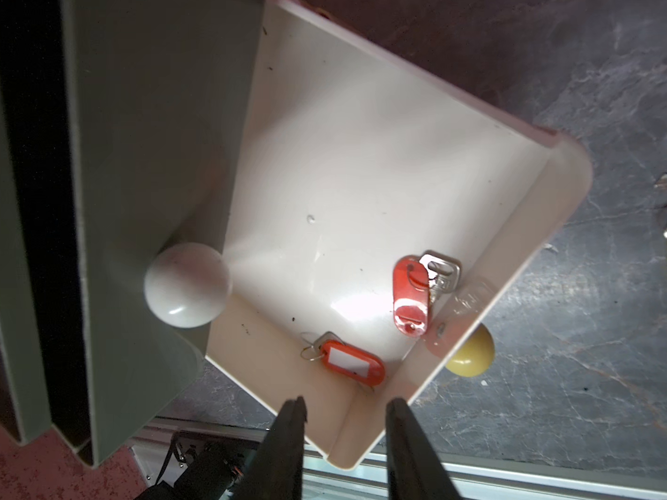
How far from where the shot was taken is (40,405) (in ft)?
0.449

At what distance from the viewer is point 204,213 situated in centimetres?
12.6

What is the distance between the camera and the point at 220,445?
49.1cm

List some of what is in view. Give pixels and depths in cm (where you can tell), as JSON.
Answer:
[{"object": "open drawer", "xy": [543, 197]}, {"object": "yellow knob", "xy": [470, 353], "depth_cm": 17.7}]

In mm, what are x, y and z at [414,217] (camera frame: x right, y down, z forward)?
(47, -17, 180)

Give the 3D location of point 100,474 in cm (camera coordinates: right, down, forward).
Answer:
(-45.5, 41.1, 64.2)

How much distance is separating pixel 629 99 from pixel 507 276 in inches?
5.82

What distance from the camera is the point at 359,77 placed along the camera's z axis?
0.546 ft

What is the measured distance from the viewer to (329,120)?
18.0 cm

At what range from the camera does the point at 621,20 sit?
16.8 centimetres

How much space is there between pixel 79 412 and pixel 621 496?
0.386m

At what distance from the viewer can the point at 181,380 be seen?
0.170 m

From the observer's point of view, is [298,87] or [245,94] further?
[298,87]

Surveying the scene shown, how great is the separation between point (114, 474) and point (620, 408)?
2.767 feet

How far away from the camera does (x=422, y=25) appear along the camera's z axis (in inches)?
8.29

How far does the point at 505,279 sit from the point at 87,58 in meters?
0.145

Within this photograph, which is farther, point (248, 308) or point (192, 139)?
point (248, 308)

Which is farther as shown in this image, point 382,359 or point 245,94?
point 382,359
